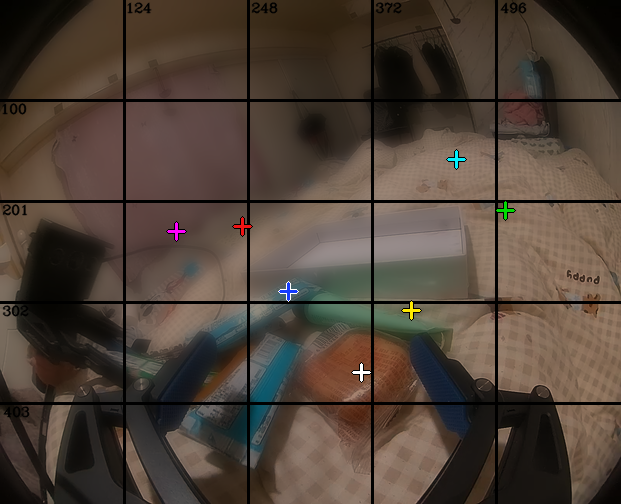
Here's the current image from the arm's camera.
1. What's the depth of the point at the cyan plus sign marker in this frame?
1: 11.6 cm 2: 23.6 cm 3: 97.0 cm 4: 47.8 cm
4
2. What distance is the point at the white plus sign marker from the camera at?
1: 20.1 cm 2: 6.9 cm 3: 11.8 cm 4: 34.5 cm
3
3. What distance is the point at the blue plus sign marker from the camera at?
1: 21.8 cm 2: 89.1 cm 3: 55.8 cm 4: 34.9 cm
1
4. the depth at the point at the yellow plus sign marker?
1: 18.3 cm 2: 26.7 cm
1
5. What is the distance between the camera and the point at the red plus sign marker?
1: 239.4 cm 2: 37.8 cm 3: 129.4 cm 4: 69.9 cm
3
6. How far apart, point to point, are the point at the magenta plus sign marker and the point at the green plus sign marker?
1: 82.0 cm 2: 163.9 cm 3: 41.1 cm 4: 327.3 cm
2
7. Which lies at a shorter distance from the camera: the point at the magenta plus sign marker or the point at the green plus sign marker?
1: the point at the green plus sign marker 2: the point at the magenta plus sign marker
1
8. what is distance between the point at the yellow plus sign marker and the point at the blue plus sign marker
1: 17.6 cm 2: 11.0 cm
2
